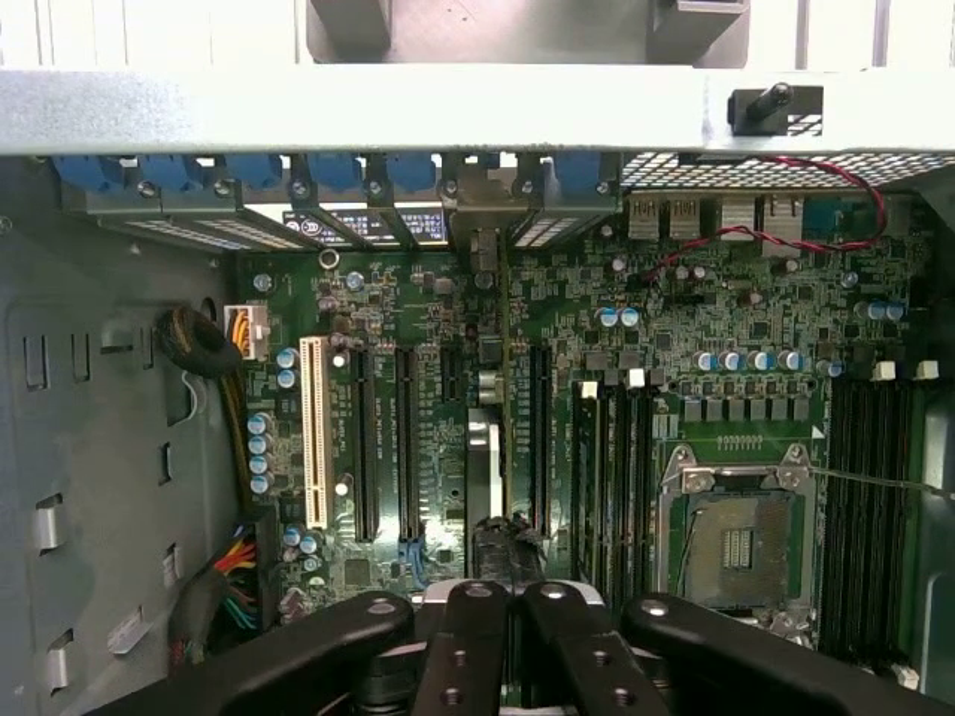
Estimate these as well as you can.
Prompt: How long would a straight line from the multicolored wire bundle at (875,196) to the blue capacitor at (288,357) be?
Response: about 25.3 cm

